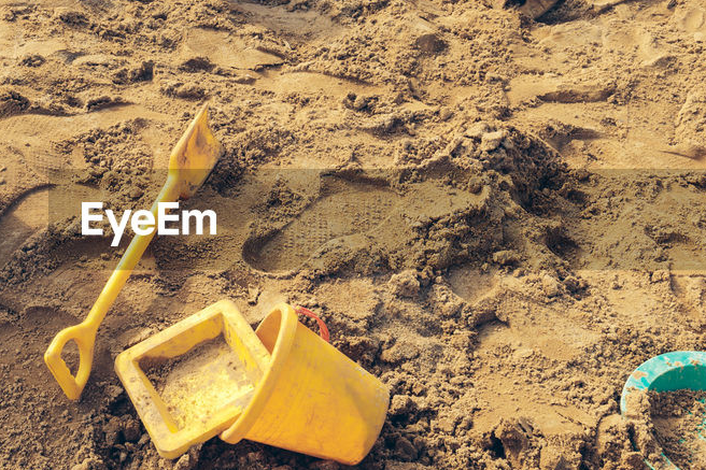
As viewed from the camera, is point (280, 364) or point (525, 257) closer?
point (280, 364)

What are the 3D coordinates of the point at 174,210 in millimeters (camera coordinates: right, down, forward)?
(-649, -90, 2563)

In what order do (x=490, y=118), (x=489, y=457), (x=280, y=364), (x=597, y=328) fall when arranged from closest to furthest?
(x=280, y=364)
(x=489, y=457)
(x=597, y=328)
(x=490, y=118)

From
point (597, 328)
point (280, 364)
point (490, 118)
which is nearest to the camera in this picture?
point (280, 364)

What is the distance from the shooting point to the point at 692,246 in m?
2.91

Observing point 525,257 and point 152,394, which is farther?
point 525,257

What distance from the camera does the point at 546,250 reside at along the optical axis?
2757mm

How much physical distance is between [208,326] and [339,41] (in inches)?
72.7

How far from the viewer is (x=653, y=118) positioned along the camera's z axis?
335cm

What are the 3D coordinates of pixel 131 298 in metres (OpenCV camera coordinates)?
(-0.73, 0.21, 2.32)

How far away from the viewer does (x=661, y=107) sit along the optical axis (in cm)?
339

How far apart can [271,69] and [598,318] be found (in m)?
1.73

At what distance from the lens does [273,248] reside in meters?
2.58

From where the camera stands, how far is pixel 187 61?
3.16 m

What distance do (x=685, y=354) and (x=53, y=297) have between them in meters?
2.02

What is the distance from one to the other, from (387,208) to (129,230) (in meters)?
0.96

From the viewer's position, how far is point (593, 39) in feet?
12.1

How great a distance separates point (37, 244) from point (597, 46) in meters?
2.74

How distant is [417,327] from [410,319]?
1.3 inches

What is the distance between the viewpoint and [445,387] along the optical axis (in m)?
2.29

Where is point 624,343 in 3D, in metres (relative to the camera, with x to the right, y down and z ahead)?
(0.87, 0.35, 2.51)

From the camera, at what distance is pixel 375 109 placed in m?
3.10

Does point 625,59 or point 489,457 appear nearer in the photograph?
point 489,457
